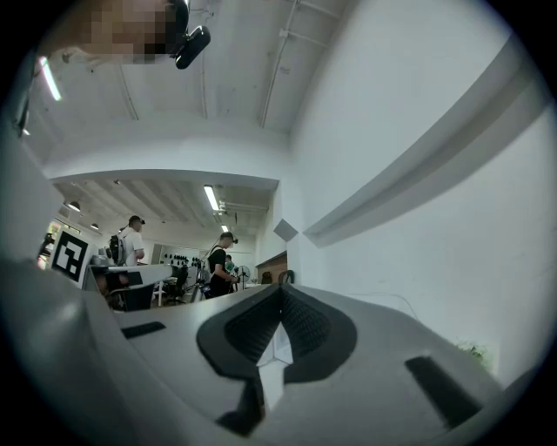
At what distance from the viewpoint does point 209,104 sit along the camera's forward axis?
137.1 centimetres

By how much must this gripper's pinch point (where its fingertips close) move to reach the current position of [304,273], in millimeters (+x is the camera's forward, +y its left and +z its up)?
(949, -217, -405)

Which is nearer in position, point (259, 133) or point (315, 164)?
point (315, 164)

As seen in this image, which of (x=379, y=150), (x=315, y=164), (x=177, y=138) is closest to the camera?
(x=379, y=150)

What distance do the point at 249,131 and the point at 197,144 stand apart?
2.423ft

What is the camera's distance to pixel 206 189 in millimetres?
2762

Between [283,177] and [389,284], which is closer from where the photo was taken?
[389,284]

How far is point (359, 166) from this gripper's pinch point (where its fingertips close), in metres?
0.668

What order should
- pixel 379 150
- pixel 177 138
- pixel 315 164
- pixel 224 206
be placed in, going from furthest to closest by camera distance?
pixel 224 206 > pixel 177 138 > pixel 315 164 > pixel 379 150

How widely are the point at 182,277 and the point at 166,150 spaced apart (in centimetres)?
351.8

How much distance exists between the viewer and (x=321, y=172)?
905 mm

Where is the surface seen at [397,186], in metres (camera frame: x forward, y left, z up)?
(0.485, -0.555, 0.152)

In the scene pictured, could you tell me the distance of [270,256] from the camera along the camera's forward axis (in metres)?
2.717

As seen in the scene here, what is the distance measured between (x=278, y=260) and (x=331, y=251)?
186.2 centimetres

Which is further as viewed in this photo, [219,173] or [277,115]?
[277,115]

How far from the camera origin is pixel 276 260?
109.84 inches

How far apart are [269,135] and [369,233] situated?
1810 mm

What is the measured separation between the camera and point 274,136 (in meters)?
1.743

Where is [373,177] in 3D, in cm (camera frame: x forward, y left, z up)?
(47.0, -39.8, 17.7)

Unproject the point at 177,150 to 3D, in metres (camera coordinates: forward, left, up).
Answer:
(1.288, 1.287, 0.868)

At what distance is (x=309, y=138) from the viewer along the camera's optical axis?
1125 millimetres

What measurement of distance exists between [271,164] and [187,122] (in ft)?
5.012

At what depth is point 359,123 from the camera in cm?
52.4

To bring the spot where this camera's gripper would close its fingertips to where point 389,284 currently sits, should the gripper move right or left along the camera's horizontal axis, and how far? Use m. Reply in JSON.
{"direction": "right", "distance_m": 0.530}

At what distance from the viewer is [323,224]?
0.984 meters

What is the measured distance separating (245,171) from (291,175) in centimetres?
52.4

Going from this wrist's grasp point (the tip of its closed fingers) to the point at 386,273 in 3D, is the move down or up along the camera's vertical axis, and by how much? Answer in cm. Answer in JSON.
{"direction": "down", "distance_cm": 21.2}
